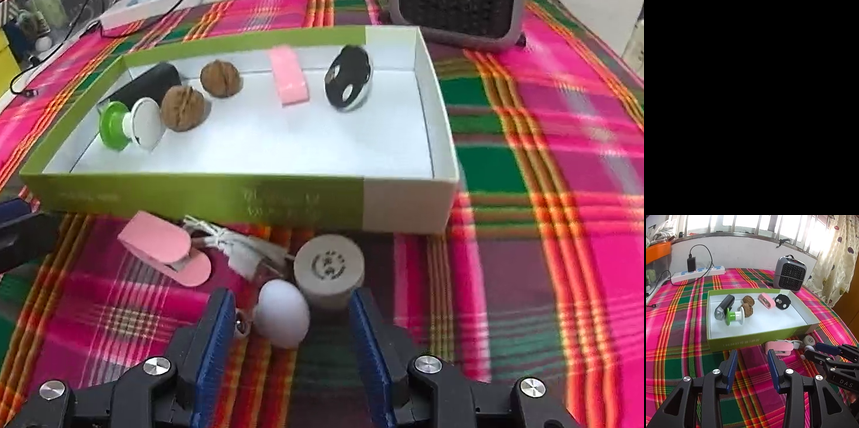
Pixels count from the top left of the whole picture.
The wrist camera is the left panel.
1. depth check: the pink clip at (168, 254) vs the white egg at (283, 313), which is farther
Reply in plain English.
The pink clip.
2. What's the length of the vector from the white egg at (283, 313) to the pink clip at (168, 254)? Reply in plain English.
Around 55 millimeters, point to point.
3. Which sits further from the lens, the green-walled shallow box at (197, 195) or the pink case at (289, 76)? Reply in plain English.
Farther: the pink case
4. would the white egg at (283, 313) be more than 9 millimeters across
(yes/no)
yes
